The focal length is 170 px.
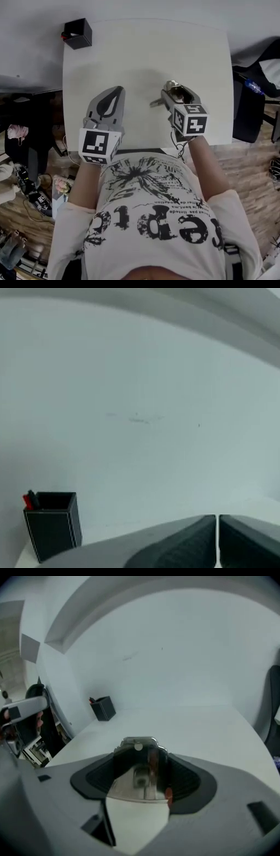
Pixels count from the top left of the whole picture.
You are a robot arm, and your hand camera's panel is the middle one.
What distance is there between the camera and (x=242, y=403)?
0.51 metres

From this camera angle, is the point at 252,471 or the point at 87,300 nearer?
the point at 87,300

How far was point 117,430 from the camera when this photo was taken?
17.95 inches

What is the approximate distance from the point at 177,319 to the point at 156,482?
489 mm

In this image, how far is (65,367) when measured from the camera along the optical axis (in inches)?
16.93

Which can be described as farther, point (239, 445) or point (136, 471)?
point (239, 445)

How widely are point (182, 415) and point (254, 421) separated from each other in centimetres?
30.2

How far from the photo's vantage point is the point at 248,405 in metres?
0.51

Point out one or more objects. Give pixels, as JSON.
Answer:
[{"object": "pen holder", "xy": [53, 525]}]

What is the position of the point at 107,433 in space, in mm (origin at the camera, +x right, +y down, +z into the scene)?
(-81, 14, 452)

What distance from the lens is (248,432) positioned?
0.52 metres

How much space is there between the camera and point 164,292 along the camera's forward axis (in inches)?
17.68

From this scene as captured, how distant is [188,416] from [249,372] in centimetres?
30.5

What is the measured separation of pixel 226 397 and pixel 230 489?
0.33 metres

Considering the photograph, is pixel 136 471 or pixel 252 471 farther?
pixel 252 471

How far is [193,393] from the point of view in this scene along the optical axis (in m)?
0.48

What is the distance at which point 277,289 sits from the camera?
0.33m

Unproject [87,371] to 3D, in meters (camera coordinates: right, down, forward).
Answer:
(-0.135, -0.138, 0.438)
